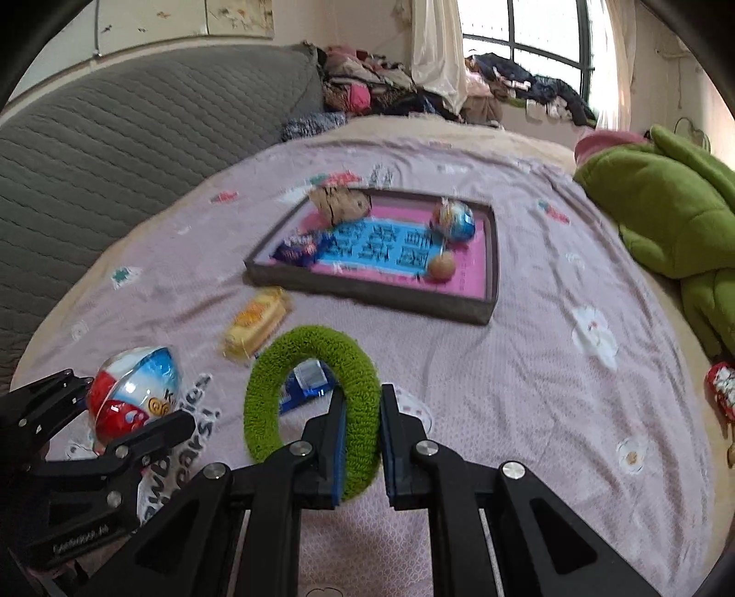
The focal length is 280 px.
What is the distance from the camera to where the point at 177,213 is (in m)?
0.543

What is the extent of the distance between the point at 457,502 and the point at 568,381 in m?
0.230

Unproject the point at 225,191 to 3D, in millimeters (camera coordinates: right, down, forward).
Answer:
(-344, -320, 582)

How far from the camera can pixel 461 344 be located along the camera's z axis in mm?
259

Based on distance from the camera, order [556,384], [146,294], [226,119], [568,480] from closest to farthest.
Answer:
[568,480]
[556,384]
[146,294]
[226,119]

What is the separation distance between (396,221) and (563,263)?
263 mm

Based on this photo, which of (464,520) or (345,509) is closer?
(464,520)

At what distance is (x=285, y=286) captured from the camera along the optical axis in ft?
1.083

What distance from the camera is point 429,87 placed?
1.557 meters

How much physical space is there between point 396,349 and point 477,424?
0.101 meters

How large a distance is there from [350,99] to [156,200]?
52.86 inches

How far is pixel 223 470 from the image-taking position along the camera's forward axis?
65 mm

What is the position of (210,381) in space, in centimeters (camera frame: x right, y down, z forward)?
(-15.1, 5.9, 24.0)

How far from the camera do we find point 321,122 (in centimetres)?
107.6

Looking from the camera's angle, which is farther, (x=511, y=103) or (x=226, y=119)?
(x=511, y=103)

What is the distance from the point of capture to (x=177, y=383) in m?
0.131

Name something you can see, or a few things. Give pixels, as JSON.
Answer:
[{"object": "green fuzzy ring", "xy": [313, 400]}, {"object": "grey quilted headboard", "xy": [115, 152]}]

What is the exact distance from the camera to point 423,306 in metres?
0.287
